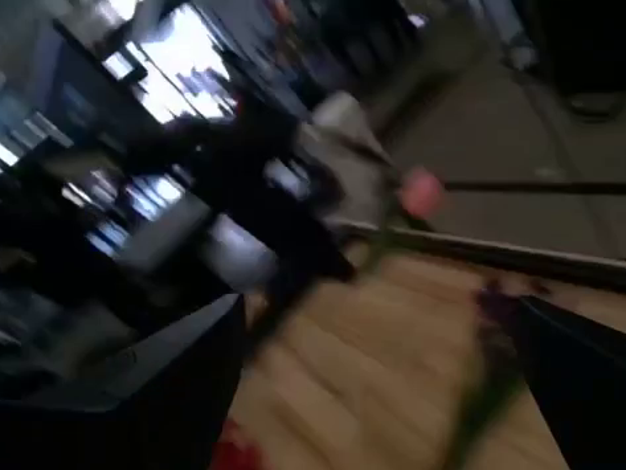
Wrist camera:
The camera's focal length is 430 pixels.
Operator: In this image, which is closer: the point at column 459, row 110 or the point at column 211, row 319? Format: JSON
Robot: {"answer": "point at column 211, row 319"}
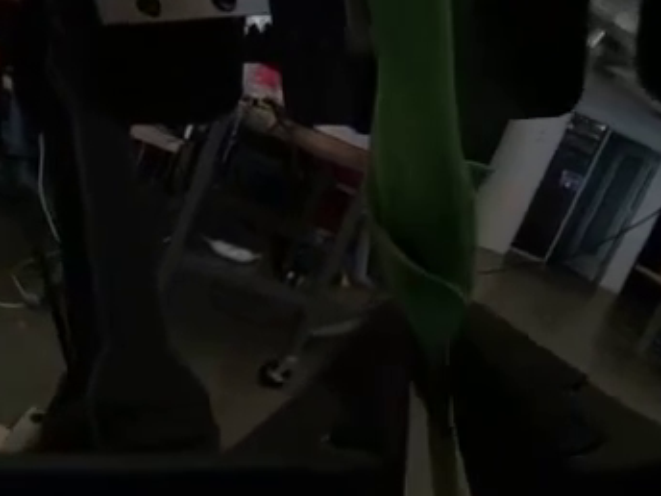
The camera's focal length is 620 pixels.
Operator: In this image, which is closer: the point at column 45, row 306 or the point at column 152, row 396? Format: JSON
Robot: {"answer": "point at column 152, row 396"}
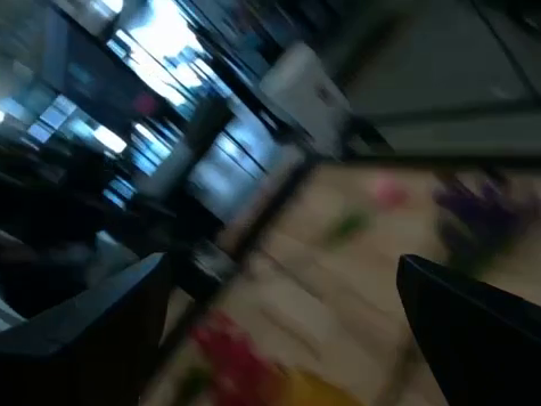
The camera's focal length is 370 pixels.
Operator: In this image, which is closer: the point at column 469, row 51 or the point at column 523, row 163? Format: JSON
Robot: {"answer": "point at column 523, row 163"}
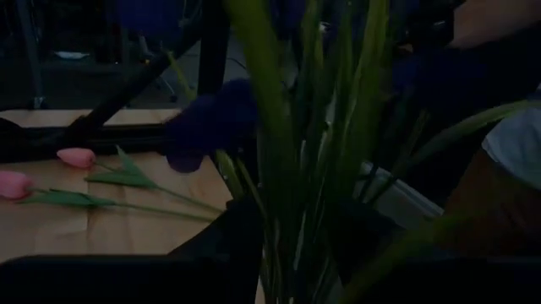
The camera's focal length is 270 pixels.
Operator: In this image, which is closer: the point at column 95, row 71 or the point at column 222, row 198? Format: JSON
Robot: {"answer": "point at column 222, row 198"}
